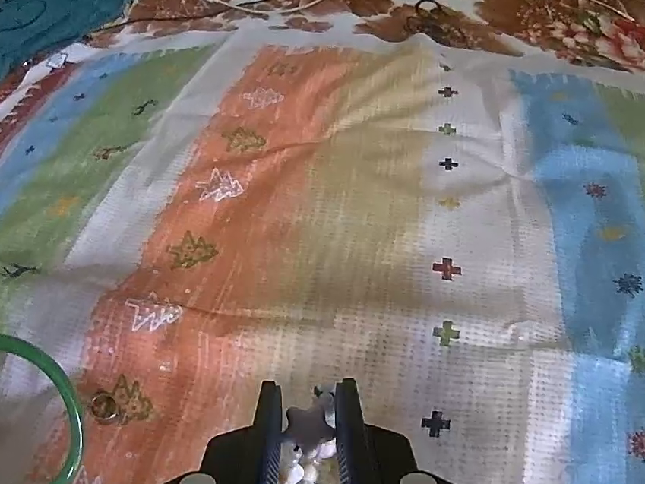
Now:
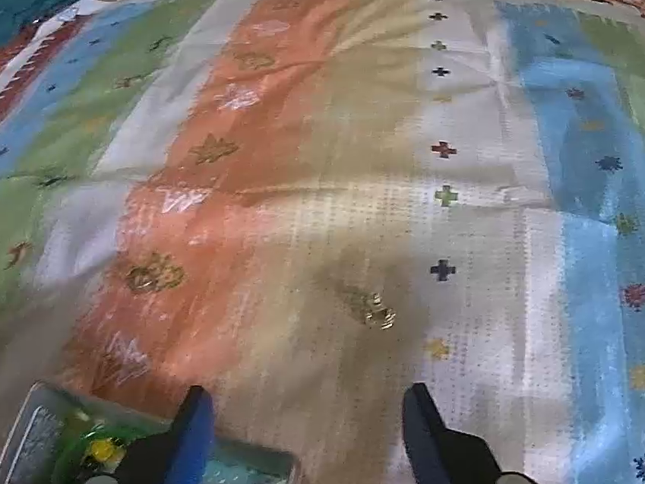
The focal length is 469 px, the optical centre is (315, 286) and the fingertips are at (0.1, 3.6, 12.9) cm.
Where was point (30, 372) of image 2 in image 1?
out of view
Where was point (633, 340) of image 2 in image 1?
out of view
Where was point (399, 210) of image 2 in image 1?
[392, 349]
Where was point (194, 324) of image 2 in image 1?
[161, 469]
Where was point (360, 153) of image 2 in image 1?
[353, 270]
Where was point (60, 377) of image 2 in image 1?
out of view
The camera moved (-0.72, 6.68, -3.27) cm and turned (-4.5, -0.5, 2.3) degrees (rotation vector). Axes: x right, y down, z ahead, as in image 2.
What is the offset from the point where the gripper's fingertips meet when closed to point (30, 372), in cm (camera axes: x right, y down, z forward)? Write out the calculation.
In image 1: out of view, so can't triangulate
Depth by eye ≈ 27.1 cm
Right of the camera ≈ -19.4 cm
Down from the camera ≈ 5.8 cm
Offset = (right, down, depth) - fingertips = (-19.4, 5.8, 27.1) - (0.1, 3.6, 12.9) = (-19.5, 2.2, 14.2) cm
Would closing now pinch that exact spot? no
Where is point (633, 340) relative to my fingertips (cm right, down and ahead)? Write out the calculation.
In image 1: out of view, so can't triangulate
Depth by eye ≈ 24.9 cm
Right of the camera ≈ 20.4 cm
Down from the camera ≈ 3.4 cm
Offset = (right, down, depth) - fingertips = (20.4, 3.4, 24.9) - (0.1, 3.6, 12.9) = (20.3, -0.2, 12.0) cm
Would closing now pinch that exact spot? no
